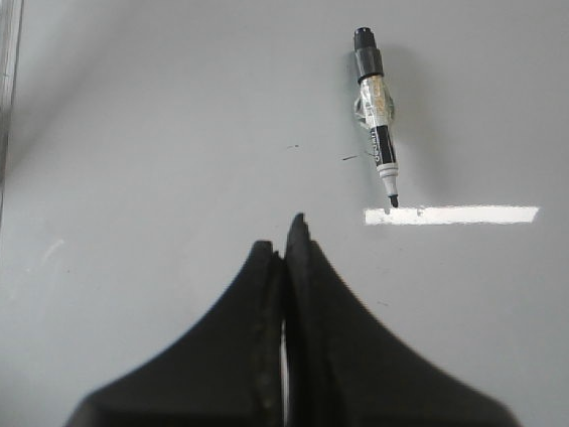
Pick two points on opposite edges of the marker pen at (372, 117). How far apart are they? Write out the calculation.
True span ≈ 2.8 cm
Edges: (356, 119), (392, 116)
Span in the image = √((392 - 356)² + (119 - 116)²) = 36 px
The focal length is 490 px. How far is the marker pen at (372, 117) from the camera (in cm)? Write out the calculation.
Distance = focal length × true span / span in the image = 490 × 2.8 / 36 = 38.1 cm
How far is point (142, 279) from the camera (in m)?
0.371
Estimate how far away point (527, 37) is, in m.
0.382
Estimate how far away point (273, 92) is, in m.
0.392
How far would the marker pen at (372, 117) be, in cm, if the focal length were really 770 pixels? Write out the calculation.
Distance = focal length × true span / span in the image = 770 × 2.8 / 36 = 59.9 cm
